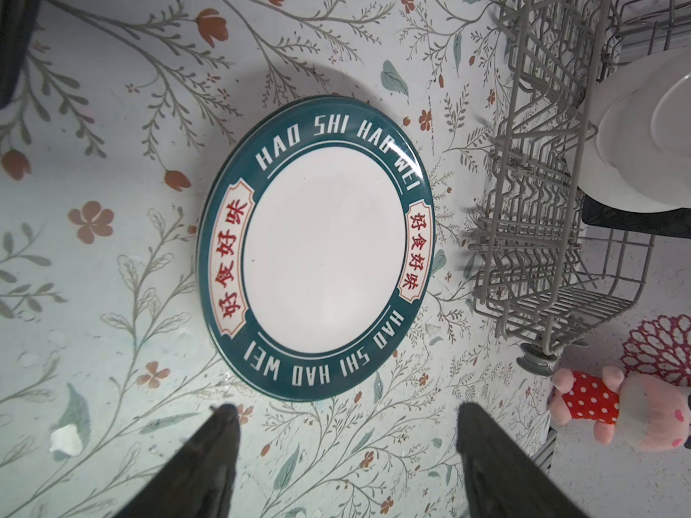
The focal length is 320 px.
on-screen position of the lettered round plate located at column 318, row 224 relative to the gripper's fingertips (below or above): above
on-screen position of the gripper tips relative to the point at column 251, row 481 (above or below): above
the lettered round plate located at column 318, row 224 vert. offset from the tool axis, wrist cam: 0.8cm up
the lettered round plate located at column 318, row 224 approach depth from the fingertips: 11.8cm
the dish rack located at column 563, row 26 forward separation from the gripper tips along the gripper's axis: 35.7cm
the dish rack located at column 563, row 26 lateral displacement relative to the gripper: 23.3cm to the right
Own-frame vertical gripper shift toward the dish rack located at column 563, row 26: up
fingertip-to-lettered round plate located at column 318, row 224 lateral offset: 2.5cm to the left
